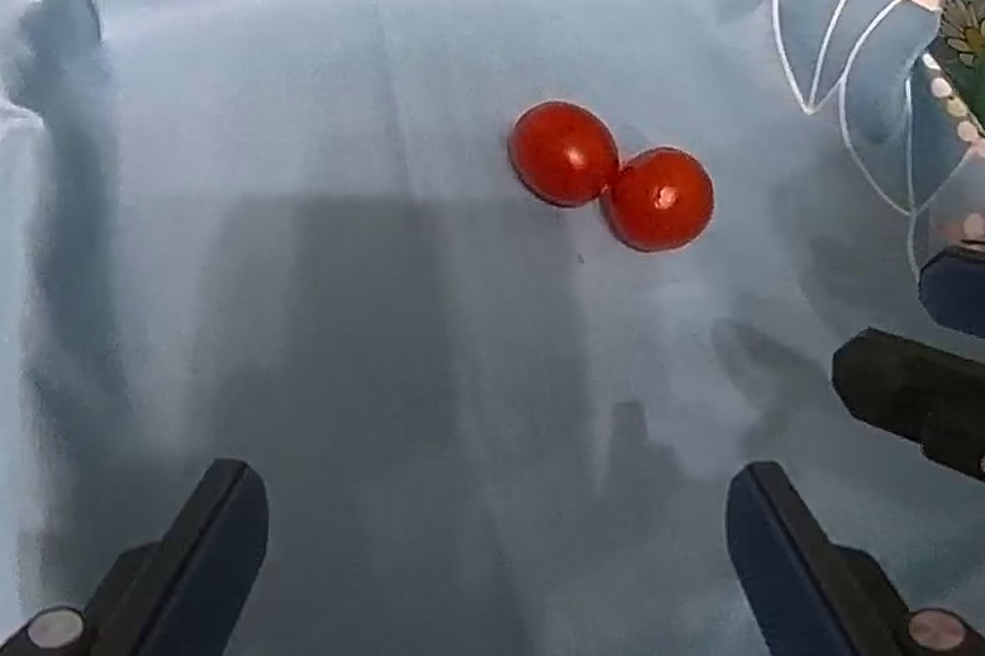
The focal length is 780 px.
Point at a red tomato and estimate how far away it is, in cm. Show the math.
Location: (564, 151)
Edge pixels: (528, 110), (597, 196)
Size in the image = √((597 - 528)² + (196 - 110)²) = 110 px
Real size ≈ 2.9 cm
Distance from the camera = focal length × real size / size in the image = 780 × 2.9 / 110 = 20.6 cm
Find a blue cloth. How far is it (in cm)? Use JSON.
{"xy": [29, 139], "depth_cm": 15.3}
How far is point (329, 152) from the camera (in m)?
0.205
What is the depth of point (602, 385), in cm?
18.8
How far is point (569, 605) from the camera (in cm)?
15.9
